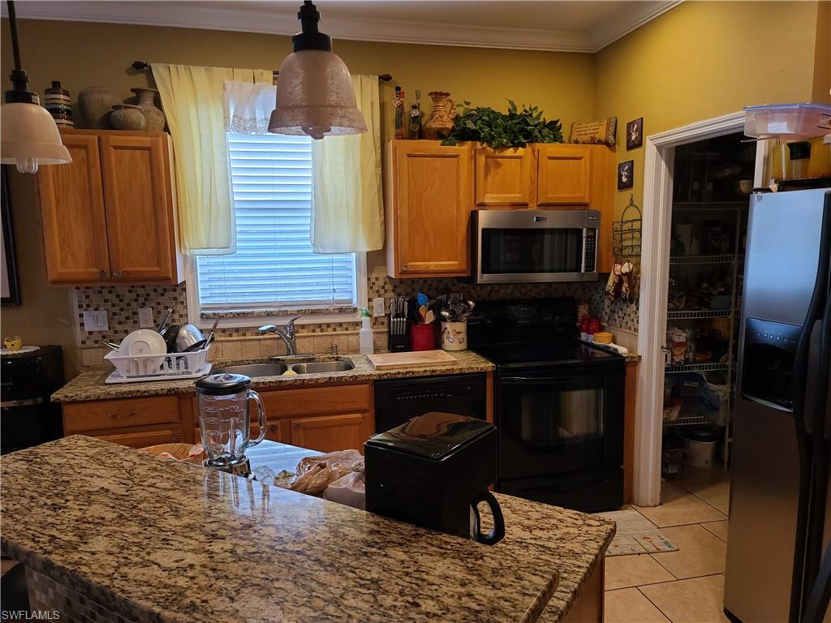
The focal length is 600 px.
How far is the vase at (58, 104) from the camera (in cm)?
307.1
